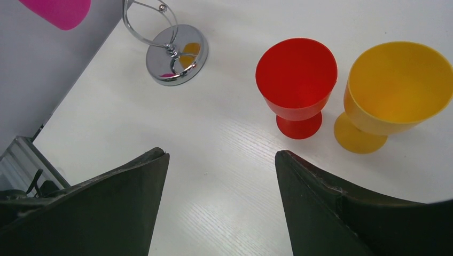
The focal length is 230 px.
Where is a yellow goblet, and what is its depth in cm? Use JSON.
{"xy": [398, 93], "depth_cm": 25.3}
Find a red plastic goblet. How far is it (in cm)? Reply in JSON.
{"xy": [296, 69], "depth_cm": 27.2}
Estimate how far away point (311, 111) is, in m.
0.241
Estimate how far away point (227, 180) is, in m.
0.401
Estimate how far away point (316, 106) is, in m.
0.234
